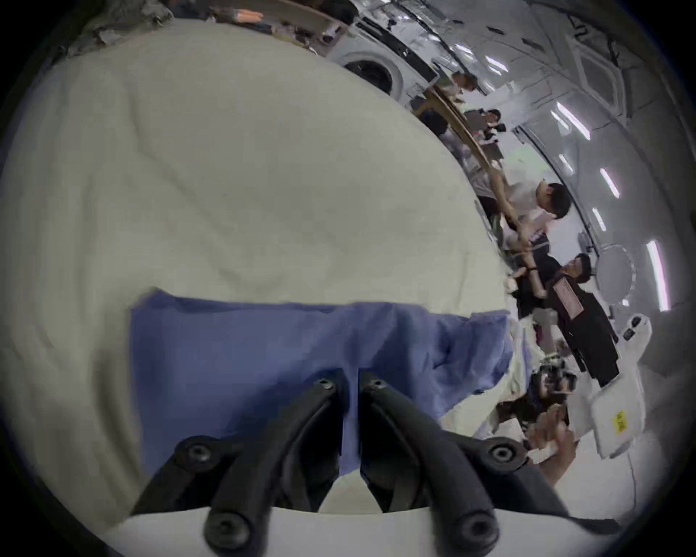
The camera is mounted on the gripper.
Which one is more distant from the lens: the surface at 415,121 or the surface at 380,391? The surface at 415,121.
Which is at less depth: the surface at 477,154 or the surface at 293,293? The surface at 293,293.
Depth of the surface at 222,174 from the viewer? 12.0 cm.
Taking depth into account, what's the distance between the surface at 282,151 and the surface at 477,154? 178.6 cm.
Tell which is farther away: the surface at 282,151 or the surface at 336,113. The surface at 336,113.
If you stretched a string from the surface at 415,121 straight to the surface at 222,174, how long would it be? 88.6 cm.
